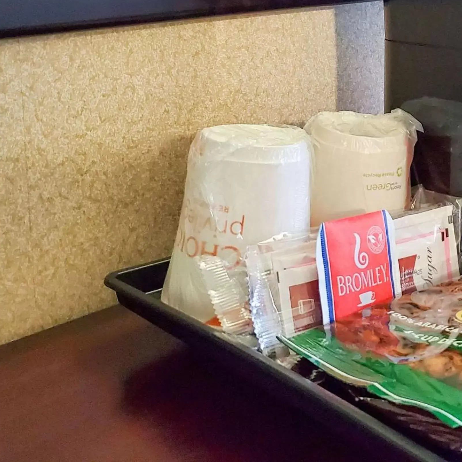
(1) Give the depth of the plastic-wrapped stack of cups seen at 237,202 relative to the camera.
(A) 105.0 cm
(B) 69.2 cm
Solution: B
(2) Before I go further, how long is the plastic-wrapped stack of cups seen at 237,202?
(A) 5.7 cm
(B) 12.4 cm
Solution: B
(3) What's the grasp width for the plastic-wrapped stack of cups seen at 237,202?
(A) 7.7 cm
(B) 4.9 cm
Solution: A
